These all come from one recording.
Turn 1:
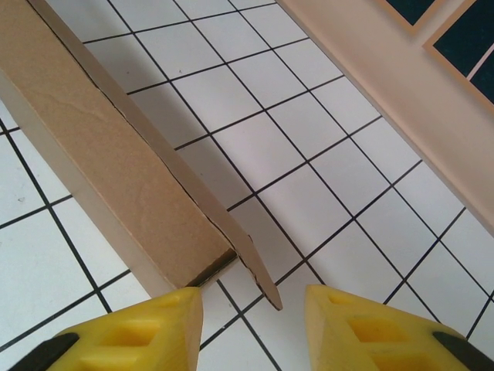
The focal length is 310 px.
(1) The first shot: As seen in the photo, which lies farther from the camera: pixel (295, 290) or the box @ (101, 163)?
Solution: Pixel (295, 290)
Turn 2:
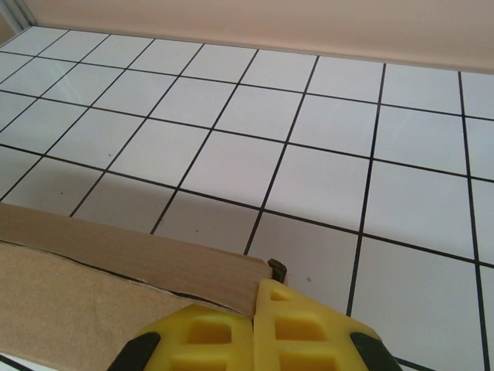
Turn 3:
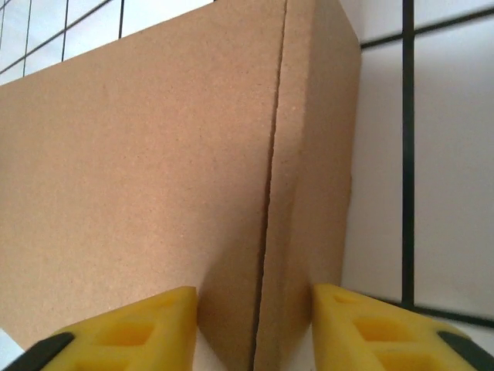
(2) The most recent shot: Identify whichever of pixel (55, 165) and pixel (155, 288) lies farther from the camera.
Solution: Pixel (55, 165)
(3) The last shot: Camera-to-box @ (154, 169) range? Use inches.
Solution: 4.5 inches
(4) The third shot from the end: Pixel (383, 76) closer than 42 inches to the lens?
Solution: Yes
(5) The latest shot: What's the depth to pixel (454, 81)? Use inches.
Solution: 4.1 inches
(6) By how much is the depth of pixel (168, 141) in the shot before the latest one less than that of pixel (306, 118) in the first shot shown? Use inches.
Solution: 3.0 inches
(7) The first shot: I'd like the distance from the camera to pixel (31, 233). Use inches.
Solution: 11.3 inches
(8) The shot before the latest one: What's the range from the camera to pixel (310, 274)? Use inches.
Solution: 10.7 inches
